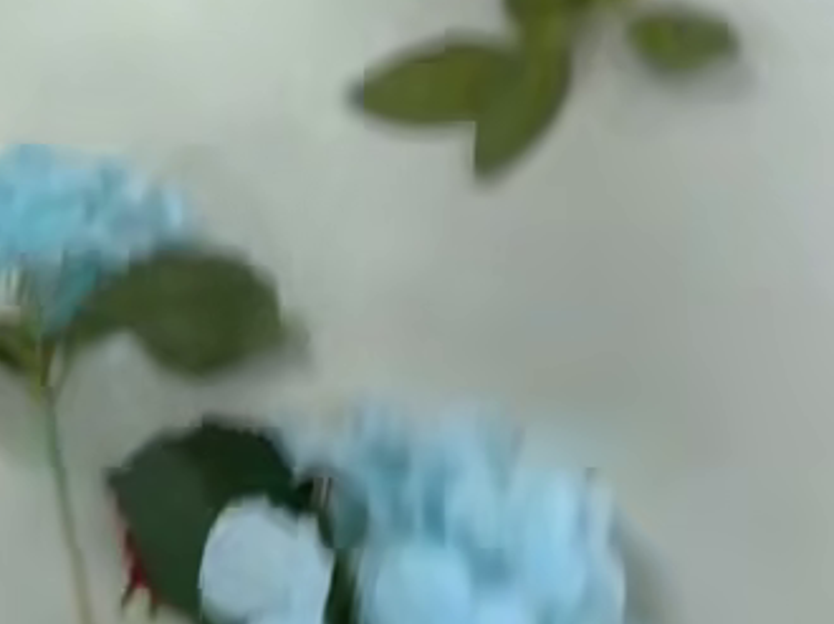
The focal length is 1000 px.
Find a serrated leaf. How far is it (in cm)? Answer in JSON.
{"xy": [539, 84], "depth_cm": 39.7}
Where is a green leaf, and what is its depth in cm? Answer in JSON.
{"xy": [456, 79], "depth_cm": 42.5}
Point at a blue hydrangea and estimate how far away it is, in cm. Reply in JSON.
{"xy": [39, 236], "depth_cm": 37.7}
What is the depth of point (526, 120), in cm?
40.0
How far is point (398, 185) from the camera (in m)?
0.430
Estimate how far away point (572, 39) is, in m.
0.392
